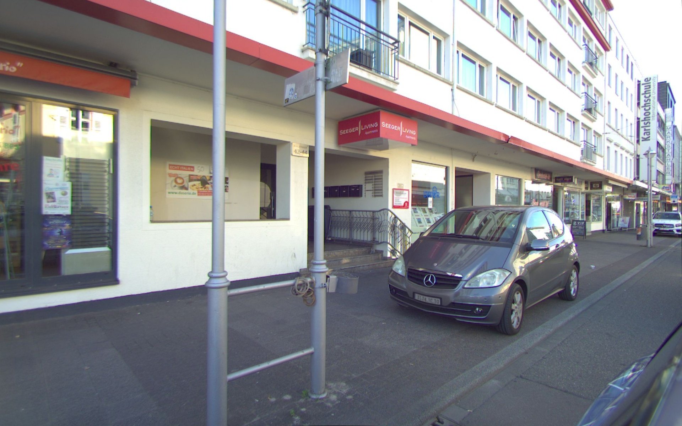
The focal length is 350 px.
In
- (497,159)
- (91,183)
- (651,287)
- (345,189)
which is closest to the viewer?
(91,183)

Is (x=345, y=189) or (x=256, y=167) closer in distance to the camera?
(x=256, y=167)

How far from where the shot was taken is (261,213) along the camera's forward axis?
874 centimetres

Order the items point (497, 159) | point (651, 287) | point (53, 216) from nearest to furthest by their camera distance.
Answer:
point (53, 216), point (651, 287), point (497, 159)

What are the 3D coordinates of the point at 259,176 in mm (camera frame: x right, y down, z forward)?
(-1924, -785, 8773)

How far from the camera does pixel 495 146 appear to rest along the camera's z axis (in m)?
11.3

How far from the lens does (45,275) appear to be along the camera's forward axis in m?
4.81

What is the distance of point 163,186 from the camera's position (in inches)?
288

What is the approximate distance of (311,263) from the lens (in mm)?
7601

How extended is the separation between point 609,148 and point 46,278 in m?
31.7

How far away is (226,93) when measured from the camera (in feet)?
7.38

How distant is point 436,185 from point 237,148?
232 inches

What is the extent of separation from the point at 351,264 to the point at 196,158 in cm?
413

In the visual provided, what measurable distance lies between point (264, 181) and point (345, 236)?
2686mm

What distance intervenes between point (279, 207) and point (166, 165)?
252 cm

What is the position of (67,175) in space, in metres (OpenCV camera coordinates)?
(-3.64, -0.44, 4.77)

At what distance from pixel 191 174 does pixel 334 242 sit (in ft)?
14.2

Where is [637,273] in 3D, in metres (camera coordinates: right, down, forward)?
(7.39, 1.54, 8.67)

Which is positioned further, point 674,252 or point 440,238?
point 674,252

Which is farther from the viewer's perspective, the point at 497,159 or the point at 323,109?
the point at 497,159

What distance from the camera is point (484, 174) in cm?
1331

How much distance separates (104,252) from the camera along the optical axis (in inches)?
197

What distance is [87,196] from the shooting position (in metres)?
4.91
